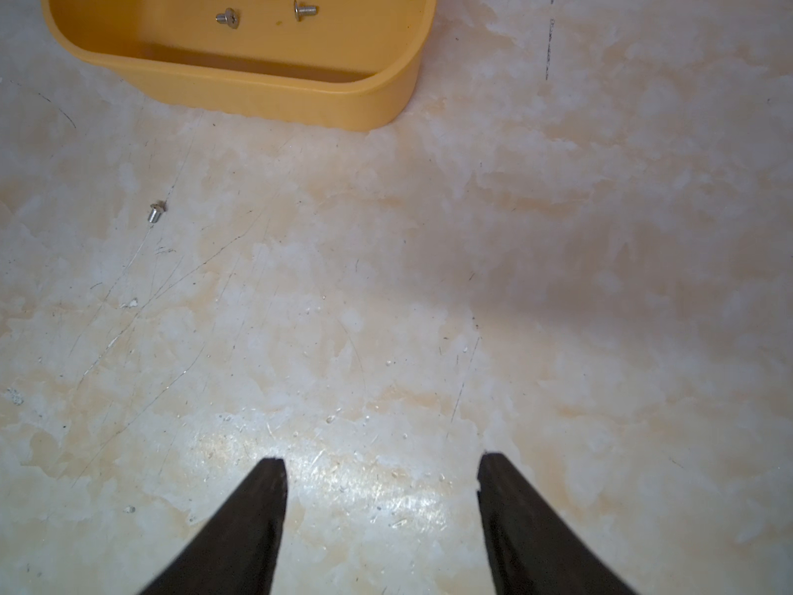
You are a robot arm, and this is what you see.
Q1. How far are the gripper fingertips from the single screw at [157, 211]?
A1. approximately 0.261 m

